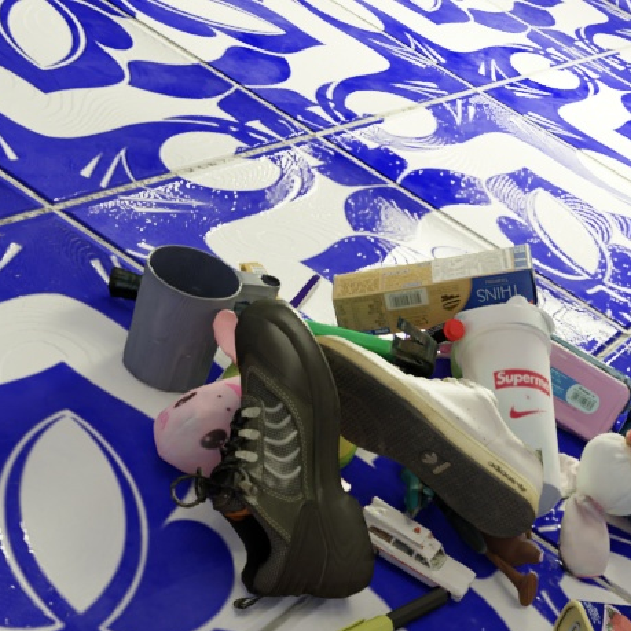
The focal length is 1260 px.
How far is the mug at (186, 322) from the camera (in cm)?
112.9
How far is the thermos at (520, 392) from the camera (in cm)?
119.9
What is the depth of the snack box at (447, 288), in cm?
129.5
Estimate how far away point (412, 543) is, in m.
1.033
